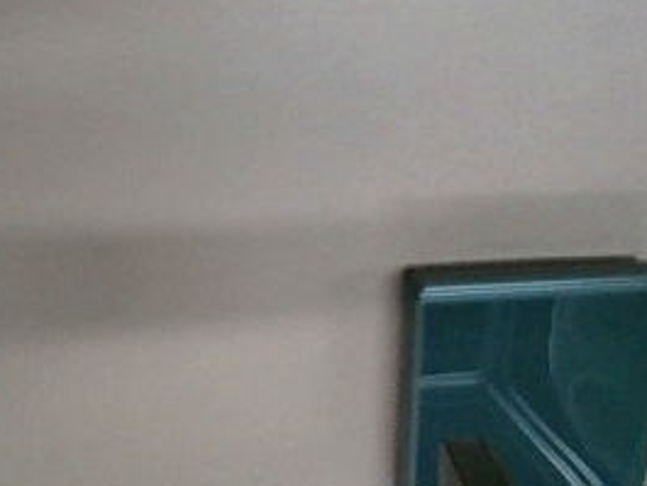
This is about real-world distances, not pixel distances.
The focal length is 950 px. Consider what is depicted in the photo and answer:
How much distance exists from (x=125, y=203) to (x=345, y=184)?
0.061m

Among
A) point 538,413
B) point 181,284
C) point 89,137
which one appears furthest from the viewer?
point 538,413

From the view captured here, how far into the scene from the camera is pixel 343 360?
285 mm

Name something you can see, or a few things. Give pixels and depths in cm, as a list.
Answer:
- phone (531, 394): 28.5 cm

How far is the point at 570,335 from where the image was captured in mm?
279

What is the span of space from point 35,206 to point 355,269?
9.1 centimetres

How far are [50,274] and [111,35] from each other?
6.9 centimetres

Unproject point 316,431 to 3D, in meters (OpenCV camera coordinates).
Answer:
(-0.003, 0.055, 0.292)

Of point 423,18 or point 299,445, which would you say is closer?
point 423,18

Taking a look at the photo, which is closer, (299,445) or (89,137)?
(89,137)

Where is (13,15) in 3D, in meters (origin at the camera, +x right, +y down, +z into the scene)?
(-0.079, -0.058, 0.230)

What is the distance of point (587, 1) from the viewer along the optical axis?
10.07 inches

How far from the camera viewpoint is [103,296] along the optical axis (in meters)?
0.264

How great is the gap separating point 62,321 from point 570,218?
0.483 feet

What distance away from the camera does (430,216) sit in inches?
10.73

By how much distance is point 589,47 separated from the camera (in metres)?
0.261

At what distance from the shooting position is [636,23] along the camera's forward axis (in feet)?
0.855

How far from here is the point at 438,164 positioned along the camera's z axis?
26.7cm
